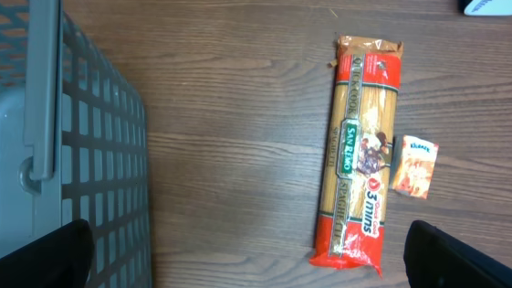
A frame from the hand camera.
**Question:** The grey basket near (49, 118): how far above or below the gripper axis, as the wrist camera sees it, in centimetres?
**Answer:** up 0.6 cm

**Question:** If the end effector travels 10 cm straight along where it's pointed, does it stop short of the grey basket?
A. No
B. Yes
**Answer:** A. No

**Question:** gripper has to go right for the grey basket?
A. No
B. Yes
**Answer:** A. No

